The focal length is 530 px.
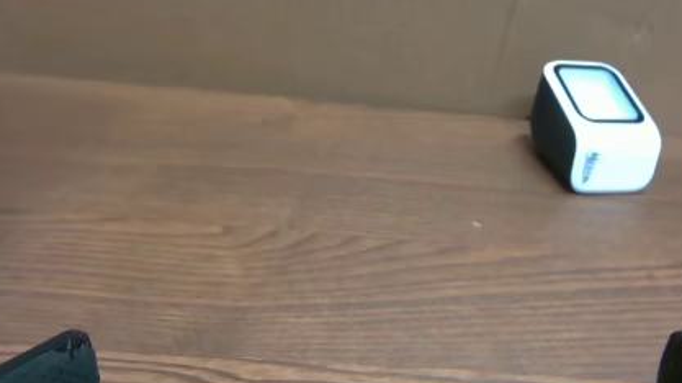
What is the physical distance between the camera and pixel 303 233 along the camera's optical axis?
40.7cm

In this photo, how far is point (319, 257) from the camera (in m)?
0.384

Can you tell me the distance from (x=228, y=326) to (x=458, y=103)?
414 mm

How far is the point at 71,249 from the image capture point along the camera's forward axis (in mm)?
372

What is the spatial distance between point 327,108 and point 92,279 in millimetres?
328

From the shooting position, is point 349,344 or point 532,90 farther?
point 532,90

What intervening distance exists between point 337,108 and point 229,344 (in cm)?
35.1

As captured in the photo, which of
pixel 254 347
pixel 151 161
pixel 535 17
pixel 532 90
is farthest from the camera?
pixel 532 90

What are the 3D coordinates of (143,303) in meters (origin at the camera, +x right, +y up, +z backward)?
(-0.122, -0.069, -0.336)

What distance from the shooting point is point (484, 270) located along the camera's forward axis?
385mm

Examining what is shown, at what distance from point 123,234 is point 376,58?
0.349 m

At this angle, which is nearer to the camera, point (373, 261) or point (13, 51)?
point (373, 261)

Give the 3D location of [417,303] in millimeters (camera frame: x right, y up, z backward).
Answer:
(51, -74, -352)

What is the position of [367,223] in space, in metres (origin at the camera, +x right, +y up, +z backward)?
(0.021, -0.025, -0.424)

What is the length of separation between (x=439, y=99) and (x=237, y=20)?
250mm

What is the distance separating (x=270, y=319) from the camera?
0.331 m

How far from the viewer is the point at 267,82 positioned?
2.085 feet

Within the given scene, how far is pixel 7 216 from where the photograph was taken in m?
0.397

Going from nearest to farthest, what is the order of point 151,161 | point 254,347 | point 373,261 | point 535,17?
point 254,347
point 373,261
point 151,161
point 535,17

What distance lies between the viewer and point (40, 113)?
540 mm

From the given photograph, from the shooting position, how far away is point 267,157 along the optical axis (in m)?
0.502

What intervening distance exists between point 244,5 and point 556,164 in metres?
0.375

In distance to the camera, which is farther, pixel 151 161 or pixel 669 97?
pixel 669 97
